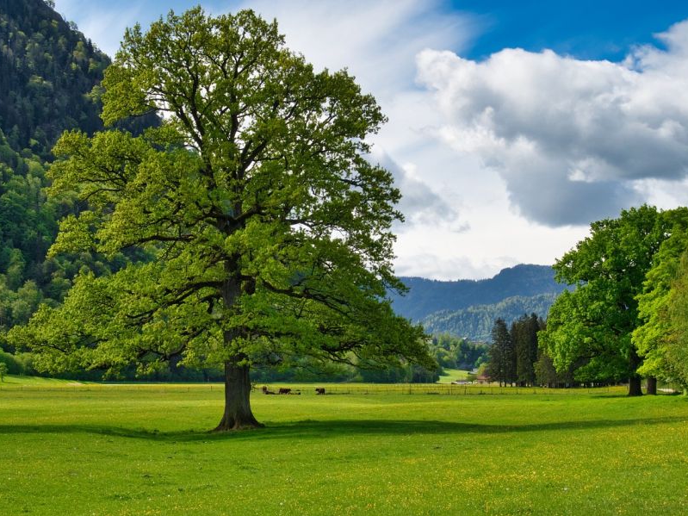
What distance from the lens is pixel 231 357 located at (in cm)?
3965

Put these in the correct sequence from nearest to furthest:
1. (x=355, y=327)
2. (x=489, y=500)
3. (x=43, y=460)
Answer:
(x=489, y=500), (x=43, y=460), (x=355, y=327)

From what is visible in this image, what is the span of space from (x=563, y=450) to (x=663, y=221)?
54156 millimetres

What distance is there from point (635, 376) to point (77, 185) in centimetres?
6096

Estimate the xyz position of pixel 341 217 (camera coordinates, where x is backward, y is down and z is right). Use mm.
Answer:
(-40977, -2422, -156)

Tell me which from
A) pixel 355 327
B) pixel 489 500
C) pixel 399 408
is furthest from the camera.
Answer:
pixel 399 408

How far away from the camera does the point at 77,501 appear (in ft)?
65.2

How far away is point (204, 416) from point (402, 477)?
36.1 metres

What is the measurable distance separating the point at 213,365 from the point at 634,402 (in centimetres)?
3957

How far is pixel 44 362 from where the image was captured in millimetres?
38256

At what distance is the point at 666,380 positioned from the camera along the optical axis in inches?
2578

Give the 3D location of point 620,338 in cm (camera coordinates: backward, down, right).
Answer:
(-7431, 885, 3021)

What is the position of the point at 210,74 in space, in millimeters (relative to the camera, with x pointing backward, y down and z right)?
(-40515, -10821, -7874)

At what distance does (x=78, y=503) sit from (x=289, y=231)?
23258 millimetres

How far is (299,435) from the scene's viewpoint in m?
37.3

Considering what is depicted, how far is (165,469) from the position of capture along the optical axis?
25.6 meters

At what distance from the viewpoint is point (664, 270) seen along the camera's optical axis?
6611 cm

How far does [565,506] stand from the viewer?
17142 mm

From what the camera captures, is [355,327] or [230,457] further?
[355,327]

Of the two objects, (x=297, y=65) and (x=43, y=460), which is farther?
(x=297, y=65)

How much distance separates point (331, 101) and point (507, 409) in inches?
1485

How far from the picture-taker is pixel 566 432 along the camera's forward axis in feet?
119

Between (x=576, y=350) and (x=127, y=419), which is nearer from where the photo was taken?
(x=127, y=419)
